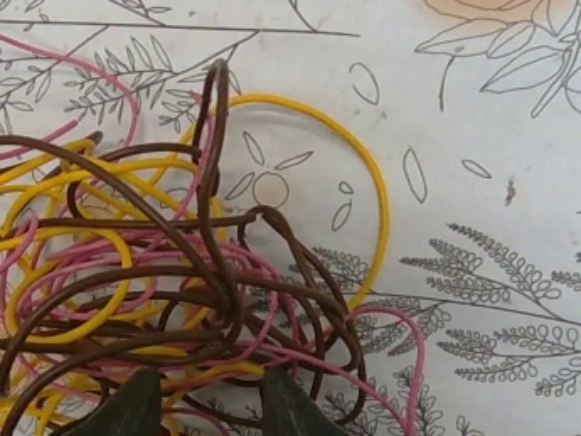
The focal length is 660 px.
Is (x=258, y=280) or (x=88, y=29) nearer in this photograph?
(x=258, y=280)

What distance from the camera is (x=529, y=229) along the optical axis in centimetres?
15.8

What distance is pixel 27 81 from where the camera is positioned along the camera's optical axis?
0.179 m

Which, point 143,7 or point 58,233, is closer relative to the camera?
point 58,233

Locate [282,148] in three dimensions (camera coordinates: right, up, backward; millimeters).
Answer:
(-2, 17, -168)

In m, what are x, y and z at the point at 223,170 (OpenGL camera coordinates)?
(-0.017, 0.012, -0.170)

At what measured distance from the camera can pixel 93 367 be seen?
0.149 meters

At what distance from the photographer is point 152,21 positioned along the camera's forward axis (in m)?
0.172

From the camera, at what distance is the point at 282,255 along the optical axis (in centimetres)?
16.8

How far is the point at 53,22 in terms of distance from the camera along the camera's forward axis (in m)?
0.177

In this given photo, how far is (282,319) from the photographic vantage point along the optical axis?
0.168m

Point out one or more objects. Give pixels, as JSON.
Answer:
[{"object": "cables", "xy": [164, 276]}]

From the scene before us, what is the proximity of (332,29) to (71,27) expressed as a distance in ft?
0.225

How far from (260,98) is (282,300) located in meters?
0.050

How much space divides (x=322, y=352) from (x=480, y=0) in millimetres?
87

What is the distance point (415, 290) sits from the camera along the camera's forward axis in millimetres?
163

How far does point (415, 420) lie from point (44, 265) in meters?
0.099
